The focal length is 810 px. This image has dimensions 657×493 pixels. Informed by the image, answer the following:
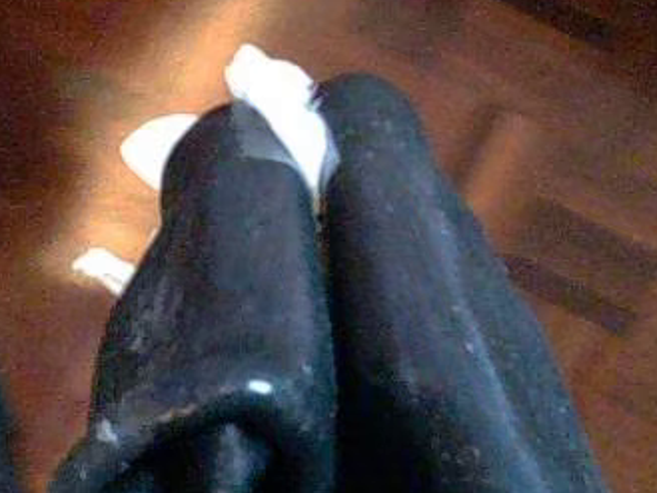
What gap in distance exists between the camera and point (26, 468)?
26.82 inches

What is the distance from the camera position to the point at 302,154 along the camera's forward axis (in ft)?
0.24

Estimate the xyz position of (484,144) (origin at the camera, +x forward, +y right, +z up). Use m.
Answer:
(0.654, 0.125, 0.083)

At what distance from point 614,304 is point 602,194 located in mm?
90

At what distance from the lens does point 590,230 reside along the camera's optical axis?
663mm

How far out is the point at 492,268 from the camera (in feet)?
0.22

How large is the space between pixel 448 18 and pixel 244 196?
61.3cm

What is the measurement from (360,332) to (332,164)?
19 mm

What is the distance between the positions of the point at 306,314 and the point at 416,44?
0.61m

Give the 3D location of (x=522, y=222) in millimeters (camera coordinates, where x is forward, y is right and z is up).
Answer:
(662, 156, 20)

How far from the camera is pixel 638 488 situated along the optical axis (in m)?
0.68

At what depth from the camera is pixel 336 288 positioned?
6.4 cm

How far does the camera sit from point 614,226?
0.66 metres

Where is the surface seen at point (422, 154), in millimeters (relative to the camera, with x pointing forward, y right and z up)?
(78, 9, 9)

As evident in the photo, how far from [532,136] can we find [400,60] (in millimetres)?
122

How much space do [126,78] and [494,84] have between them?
30.1 cm

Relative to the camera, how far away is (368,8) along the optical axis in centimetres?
64.1

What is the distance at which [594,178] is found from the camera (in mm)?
658
